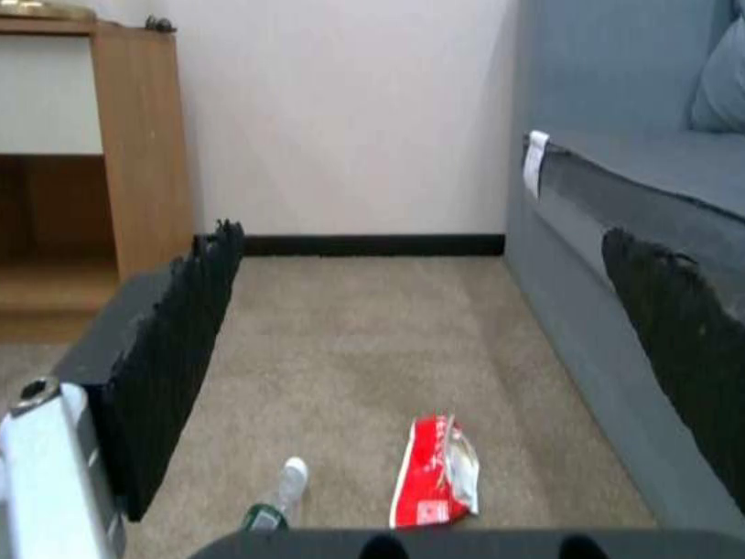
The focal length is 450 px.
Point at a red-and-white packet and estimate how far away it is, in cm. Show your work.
Pixel: (434, 482)
Edges: (399, 471), (479, 473)
Size in pixels = sqrt((479 - 399)**2 + (473 - 471)**2) = 80 px
Actual size ~ 10.6 cm
Depth = focal length * actual size / size in pixels = 450 * 10.6 / 80 = 59.6 cm
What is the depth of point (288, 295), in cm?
104.0
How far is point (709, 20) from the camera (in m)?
0.968
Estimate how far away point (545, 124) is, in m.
1.022
